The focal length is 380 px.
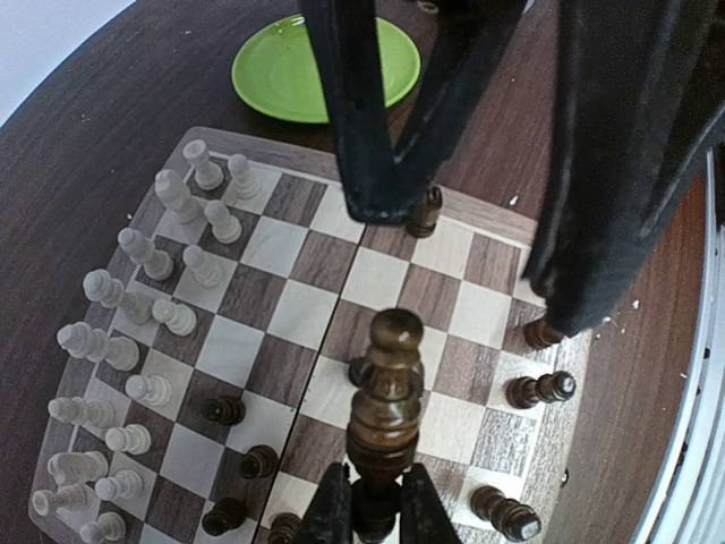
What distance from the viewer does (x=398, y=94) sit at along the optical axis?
25.3cm

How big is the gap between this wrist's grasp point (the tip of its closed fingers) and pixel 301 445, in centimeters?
8.7

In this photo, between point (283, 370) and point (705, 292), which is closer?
point (283, 370)

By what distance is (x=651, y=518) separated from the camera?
0.178 m

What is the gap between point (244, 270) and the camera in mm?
197

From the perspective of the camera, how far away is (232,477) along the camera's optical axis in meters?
0.161

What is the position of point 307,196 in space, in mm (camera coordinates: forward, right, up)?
(213, -38, 49)

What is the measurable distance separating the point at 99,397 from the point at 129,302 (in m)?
0.060

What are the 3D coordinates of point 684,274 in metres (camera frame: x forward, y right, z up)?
(0.239, 0.252, 0.007)

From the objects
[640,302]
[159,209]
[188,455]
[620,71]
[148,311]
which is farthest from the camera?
[640,302]

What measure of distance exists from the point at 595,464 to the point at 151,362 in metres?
0.266

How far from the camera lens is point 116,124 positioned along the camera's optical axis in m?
0.263

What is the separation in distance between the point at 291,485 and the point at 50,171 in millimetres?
327

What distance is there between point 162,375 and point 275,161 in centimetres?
14.0

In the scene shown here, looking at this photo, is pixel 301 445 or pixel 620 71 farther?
pixel 301 445

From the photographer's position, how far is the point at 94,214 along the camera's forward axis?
0.763 feet

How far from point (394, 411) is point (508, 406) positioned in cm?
13.0

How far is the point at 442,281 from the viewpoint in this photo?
0.655ft

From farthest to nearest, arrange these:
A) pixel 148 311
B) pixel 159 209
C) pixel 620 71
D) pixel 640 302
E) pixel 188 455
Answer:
pixel 640 302
pixel 159 209
pixel 148 311
pixel 188 455
pixel 620 71

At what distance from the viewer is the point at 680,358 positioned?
0.708ft

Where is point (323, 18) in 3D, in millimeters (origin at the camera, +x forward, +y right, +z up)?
(57, -9, 47)

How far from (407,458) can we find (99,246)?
0.854ft

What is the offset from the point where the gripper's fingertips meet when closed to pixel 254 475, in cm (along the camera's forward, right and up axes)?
(4.7, -5.0, -2.7)

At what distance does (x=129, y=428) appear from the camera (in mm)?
156

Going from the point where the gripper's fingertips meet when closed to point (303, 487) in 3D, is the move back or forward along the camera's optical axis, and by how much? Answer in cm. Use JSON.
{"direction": "forward", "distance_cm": 6.9}

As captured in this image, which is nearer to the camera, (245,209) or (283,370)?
(283,370)

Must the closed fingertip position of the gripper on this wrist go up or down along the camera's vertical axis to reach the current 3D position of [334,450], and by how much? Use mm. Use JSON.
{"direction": "down", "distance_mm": 26}
